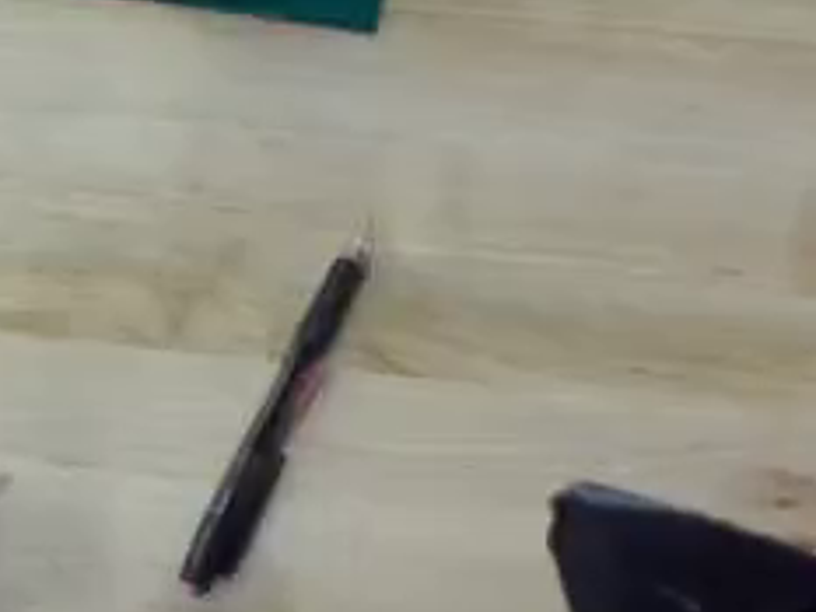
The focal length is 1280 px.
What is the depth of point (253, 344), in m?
0.46
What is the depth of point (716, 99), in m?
0.47
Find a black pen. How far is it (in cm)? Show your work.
Position in the image: (274, 421)
Edges: (196, 593), (370, 238)
Size in the image = sqrt((370 - 196)**2 + (593 - 238)**2) = 395 px
Real size ~ 14.3 cm
Distance from the camera = focal length * real size / size in the image = 1280 * 14.3 / 395 = 46.3 cm
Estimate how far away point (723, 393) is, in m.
0.44
